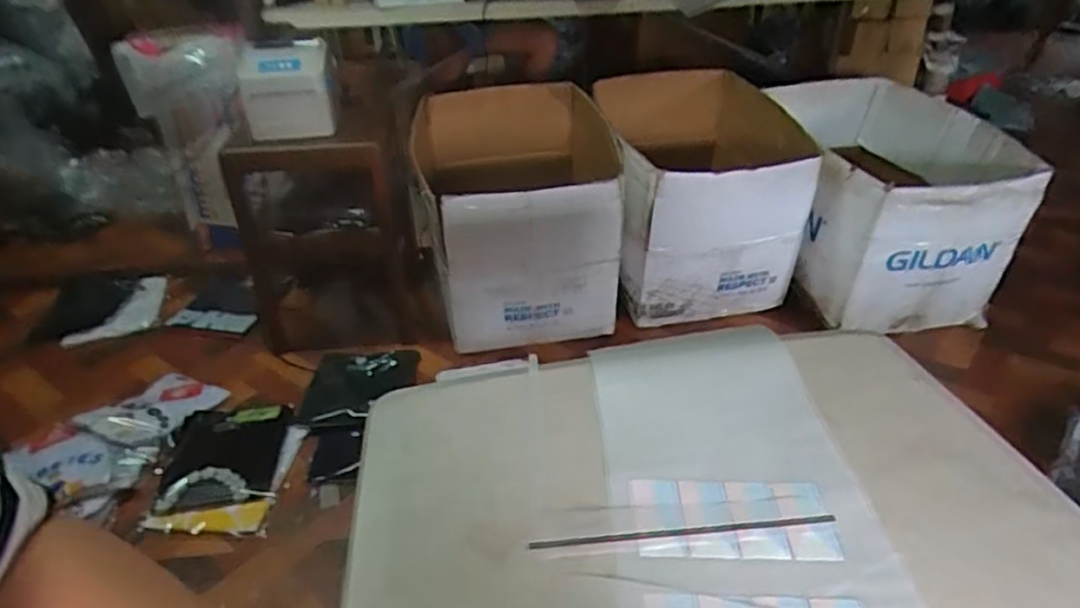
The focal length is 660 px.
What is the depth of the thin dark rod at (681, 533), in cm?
43.3
